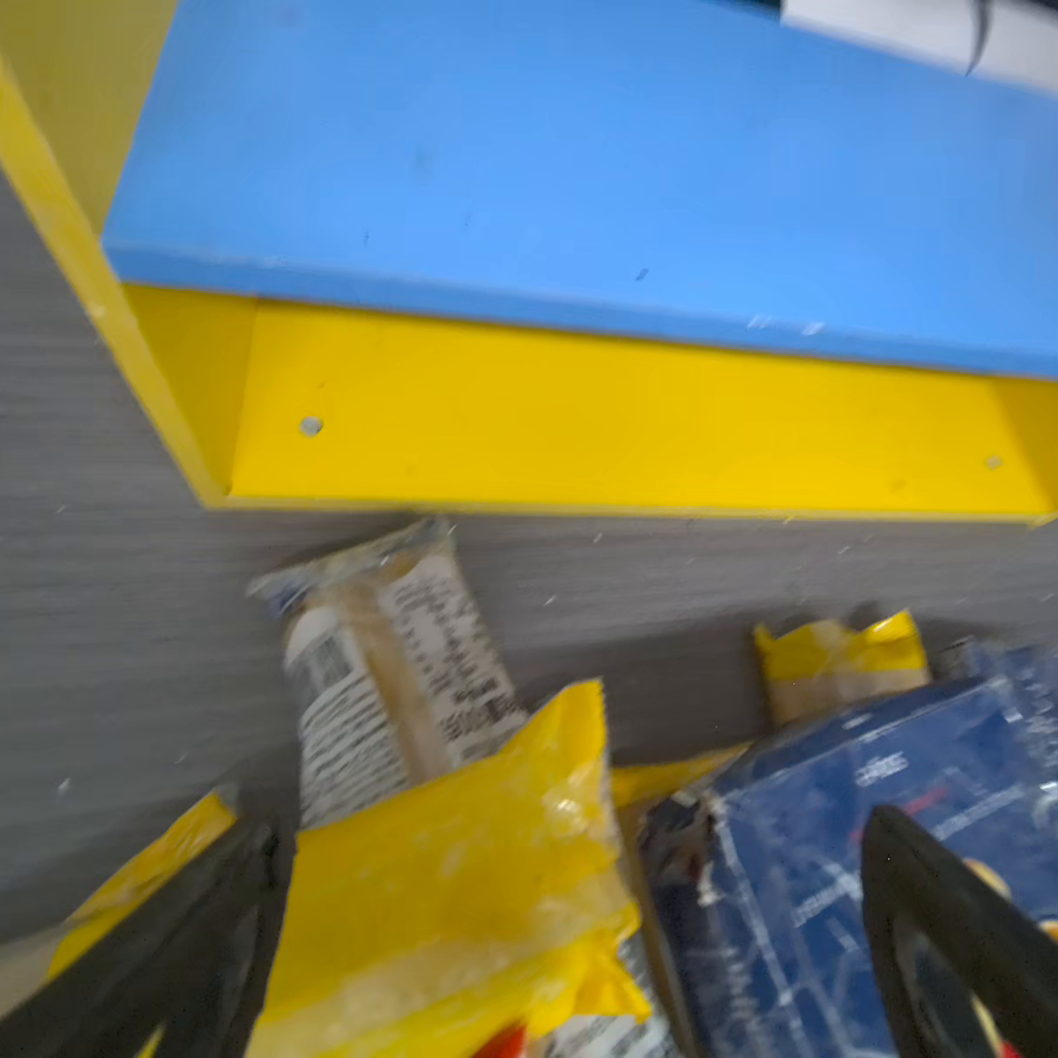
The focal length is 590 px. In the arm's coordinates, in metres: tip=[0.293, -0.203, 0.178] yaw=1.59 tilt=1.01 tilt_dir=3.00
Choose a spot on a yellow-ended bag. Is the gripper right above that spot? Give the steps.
Yellow-ended bag: pixel (460, 880)
Going straight down, the gripper lands at: (490, 859)
Error right in the image ≈ -0.008 m
Error up in the image ≈ -0.005 m
Image right, in the arm's axes = (cos(yaw), sin(yaw)) = (cos(1.59), sin(1.59)) = (-0.019, 1.000)
Image up, in the arm's axes = (-sin(yaw), cos(yaw)) = (-1.000, -0.019)
Move = error right × image right + error up × image up = -0.008 × (-0.019, 1.000) + (-0.005) × (-1.000, -0.019) = (0.005, -0.008) m
Target = tip + move = (0.293, -0.203) + (0.005, -0.008) = (0.298, -0.211) m
Length of the move = √(0.005² + (-0.008)²) = 0.009 m
Lined up (within 0.02 m)? 0.009 < 0.02, so yes
